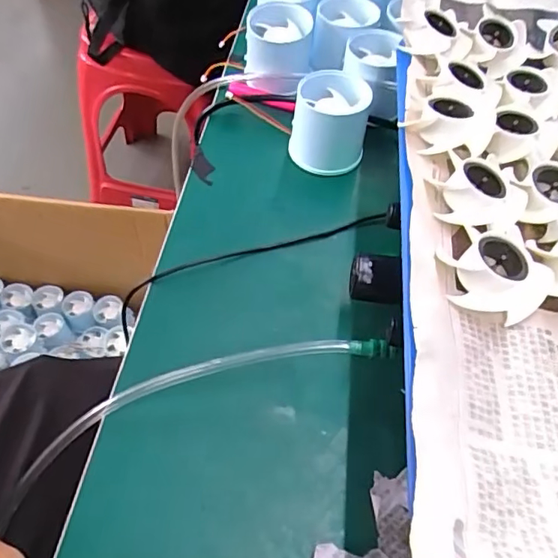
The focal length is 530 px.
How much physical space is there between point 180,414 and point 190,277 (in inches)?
3.41

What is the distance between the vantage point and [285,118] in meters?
0.418

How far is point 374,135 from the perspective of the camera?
0.418 meters

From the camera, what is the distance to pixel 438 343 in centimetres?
19.3

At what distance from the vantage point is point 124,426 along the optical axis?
269mm

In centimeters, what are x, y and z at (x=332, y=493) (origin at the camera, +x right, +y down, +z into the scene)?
(2.6, 10.3, 25.6)

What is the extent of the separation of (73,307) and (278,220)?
675 mm

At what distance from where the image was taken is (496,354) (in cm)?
20.8

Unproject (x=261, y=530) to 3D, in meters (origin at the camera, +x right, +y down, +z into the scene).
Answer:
(-0.008, 0.116, 0.244)

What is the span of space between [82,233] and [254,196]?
0.580 m

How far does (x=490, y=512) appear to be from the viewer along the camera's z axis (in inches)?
6.54

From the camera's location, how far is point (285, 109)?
1.381 ft

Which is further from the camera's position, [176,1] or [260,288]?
[176,1]

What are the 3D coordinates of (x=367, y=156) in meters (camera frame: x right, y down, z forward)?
(0.069, -0.096, 0.413)

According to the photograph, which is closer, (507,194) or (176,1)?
(507,194)

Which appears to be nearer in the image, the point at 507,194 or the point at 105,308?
the point at 507,194

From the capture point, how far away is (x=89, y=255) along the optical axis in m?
0.890

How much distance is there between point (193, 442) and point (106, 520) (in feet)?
0.168

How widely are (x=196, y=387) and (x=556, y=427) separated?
0.173 m

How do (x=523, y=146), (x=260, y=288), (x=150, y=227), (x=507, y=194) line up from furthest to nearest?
(x=150, y=227) > (x=260, y=288) > (x=523, y=146) > (x=507, y=194)

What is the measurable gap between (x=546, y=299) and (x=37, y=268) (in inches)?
34.39

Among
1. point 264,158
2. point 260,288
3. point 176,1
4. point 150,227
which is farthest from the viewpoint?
point 176,1

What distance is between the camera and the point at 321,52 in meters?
0.423
